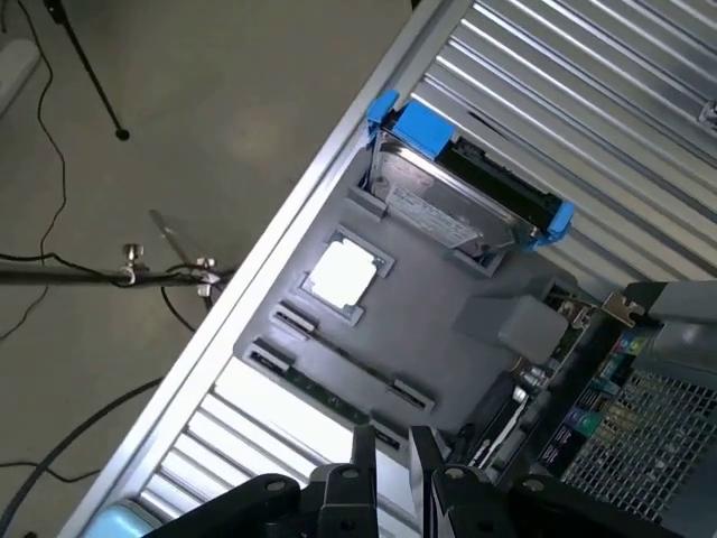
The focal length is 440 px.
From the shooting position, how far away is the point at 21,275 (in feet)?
1.205

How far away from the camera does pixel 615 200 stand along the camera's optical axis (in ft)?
1.237

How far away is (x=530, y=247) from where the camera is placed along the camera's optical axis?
0.791 ft

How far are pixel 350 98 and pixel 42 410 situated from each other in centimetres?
121.5

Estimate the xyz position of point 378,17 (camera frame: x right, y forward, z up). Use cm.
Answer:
(5.9, 125.1, 73.4)

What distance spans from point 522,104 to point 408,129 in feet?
0.719

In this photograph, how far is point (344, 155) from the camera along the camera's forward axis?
37.8cm

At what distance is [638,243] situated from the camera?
0.375 m

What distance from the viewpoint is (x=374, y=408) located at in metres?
0.359

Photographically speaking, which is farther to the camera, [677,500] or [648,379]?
[648,379]

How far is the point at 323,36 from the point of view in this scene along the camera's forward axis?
1254 millimetres

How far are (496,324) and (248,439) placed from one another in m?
0.238

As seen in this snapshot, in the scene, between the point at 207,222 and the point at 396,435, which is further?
the point at 207,222

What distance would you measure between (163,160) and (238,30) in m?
0.434

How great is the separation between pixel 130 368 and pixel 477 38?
3.892 ft

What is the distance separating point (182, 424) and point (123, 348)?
3.201 ft

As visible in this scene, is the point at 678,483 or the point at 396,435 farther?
the point at 396,435

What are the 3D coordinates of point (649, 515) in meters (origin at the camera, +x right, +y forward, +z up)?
(0.156, 0.234, -0.129)

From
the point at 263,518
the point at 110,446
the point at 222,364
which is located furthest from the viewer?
the point at 110,446

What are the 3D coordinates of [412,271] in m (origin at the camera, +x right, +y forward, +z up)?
(0.046, 0.365, 0.002)

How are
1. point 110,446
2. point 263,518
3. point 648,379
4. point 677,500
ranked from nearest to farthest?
point 263,518, point 677,500, point 648,379, point 110,446

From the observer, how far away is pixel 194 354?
0.369 m

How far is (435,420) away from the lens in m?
0.358
